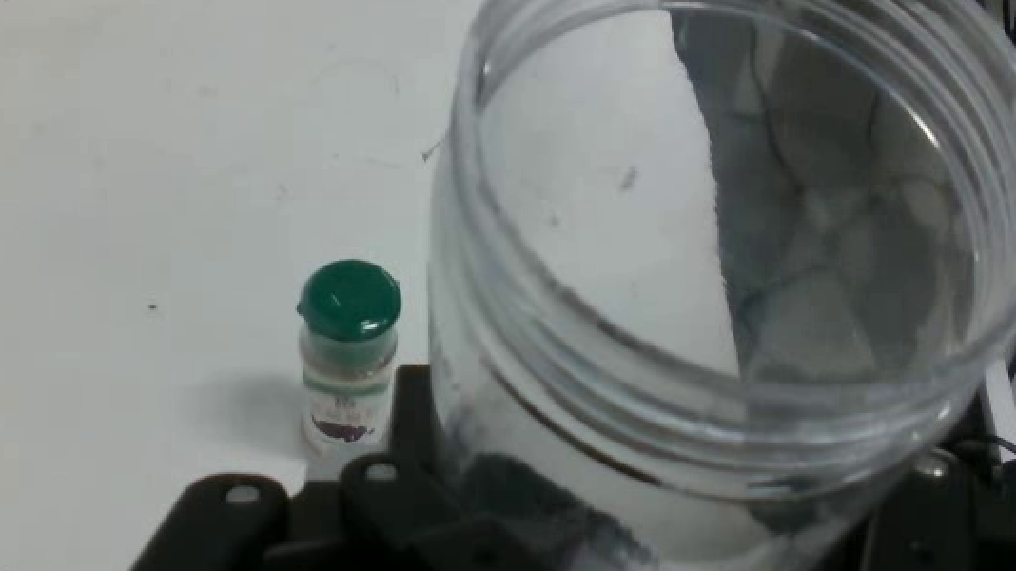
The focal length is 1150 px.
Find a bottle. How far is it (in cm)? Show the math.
Position in the image: (349, 305)
Opposite edges: (301, 356), (392, 356)
Span in the image = 392 − 301 = 91 px
Actual span ≈ 3.4 cm
Depth = focal length × actual span / span in the image = 1150 × 3.4 / 91 = 43.0 cm
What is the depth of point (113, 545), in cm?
46.7
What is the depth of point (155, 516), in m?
0.47
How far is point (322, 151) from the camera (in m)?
0.60
